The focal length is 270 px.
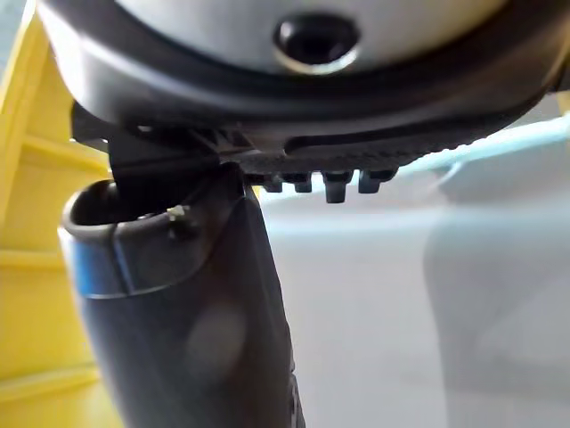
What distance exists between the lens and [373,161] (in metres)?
0.070

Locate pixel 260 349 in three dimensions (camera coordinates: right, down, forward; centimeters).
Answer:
(-0.8, 3.5, 7.3)

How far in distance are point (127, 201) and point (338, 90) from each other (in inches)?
2.08

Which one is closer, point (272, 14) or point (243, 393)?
point (272, 14)

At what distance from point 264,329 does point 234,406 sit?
21 millimetres

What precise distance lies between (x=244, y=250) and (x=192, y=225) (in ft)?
0.050

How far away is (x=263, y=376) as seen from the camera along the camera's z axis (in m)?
0.077

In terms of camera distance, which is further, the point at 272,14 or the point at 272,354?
the point at 272,354

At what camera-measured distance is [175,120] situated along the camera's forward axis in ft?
0.188

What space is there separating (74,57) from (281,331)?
0.278 ft

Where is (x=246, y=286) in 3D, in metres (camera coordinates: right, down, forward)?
(-0.010, 0.016, 0.063)

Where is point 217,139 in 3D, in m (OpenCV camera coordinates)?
(-0.017, -0.018, 0.061)

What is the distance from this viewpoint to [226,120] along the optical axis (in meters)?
0.058

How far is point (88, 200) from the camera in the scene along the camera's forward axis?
0.061 metres

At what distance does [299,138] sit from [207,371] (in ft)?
0.190

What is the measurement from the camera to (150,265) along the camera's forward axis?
0.153 feet

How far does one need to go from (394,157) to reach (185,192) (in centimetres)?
5.3

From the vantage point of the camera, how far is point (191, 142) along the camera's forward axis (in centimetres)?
6.0

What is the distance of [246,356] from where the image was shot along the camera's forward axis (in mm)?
69

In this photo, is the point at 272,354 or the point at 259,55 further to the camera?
the point at 272,354

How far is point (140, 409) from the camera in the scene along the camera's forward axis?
65 millimetres
